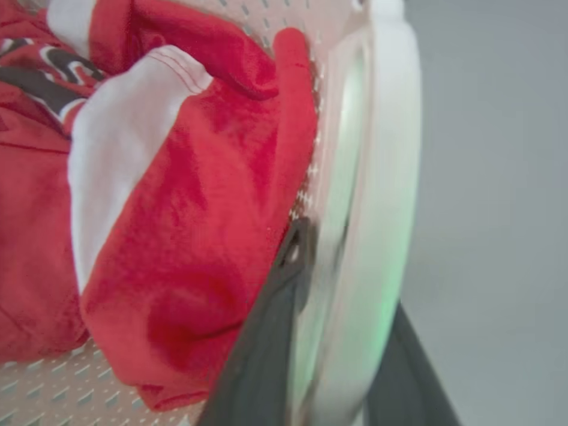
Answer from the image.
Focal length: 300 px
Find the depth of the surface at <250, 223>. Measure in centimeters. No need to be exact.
Approx. 16 centimeters.

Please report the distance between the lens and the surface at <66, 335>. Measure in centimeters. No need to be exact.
Approx. 18 centimeters.

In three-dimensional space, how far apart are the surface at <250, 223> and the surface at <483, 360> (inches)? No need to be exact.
Approx. 10 inches.

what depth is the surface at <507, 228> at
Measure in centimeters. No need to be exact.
Approx. 24 centimeters.

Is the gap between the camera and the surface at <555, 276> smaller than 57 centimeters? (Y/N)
Y.

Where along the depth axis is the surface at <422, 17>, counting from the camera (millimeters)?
Approx. 234 millimeters.

